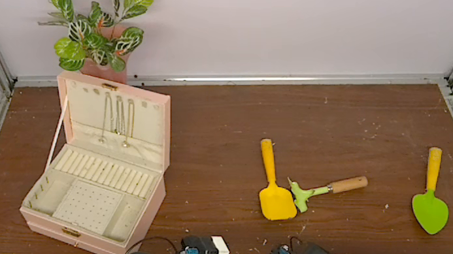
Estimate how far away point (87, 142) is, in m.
1.009
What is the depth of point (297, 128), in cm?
114.0
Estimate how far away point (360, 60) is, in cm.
121.3
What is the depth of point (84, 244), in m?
0.918
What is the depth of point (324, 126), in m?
1.152
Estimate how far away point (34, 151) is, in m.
1.108
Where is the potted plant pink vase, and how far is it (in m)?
(97, 44), 0.906 m
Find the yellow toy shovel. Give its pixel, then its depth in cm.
(276, 202), 99.8 cm
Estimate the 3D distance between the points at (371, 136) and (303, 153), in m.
0.170
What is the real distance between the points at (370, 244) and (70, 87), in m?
0.681
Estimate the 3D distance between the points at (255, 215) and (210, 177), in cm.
13.3
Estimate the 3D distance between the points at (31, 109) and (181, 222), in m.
0.501
